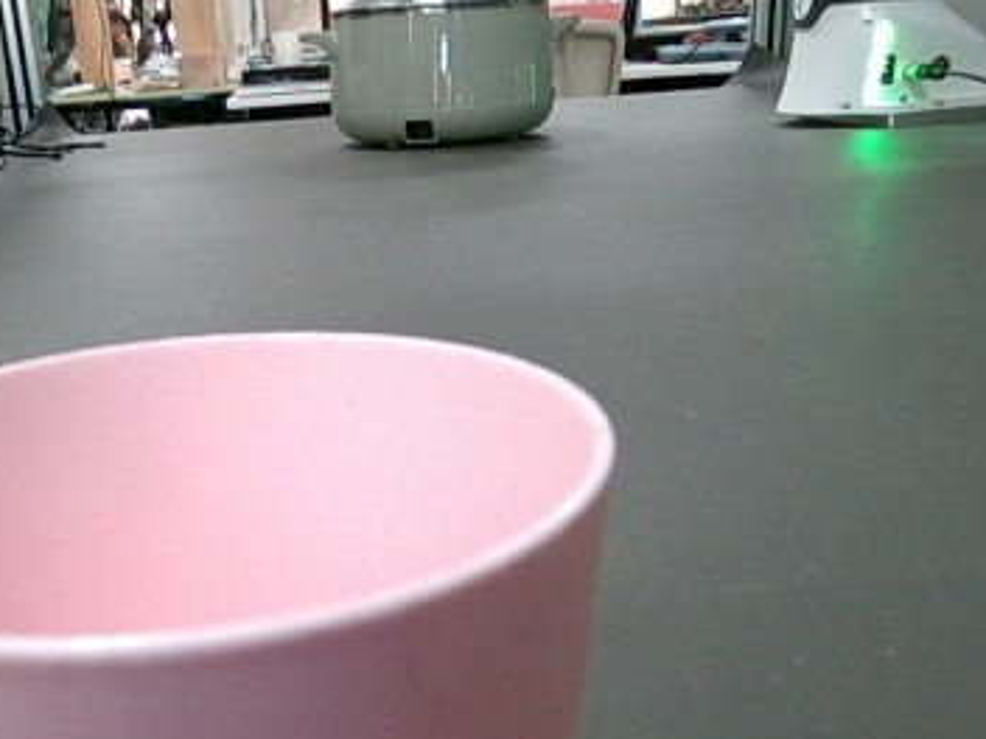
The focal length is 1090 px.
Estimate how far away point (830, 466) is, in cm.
29.2
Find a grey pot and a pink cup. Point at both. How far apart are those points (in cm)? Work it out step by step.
Grey pot: pixel (441, 60), depth ≈ 109.7 cm
Pink cup: pixel (180, 642), depth ≈ 7.1 cm
Difference in the image plane ≈ 44.8 cm
Depth difference = 109.7 − 7.1 = 102.6 cm
Total distance = √(difference in the image plane² + depth difference²) = √(44.8² + 102.6²) = 112.0 cm
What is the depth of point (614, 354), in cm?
40.2
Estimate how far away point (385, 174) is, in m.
0.960
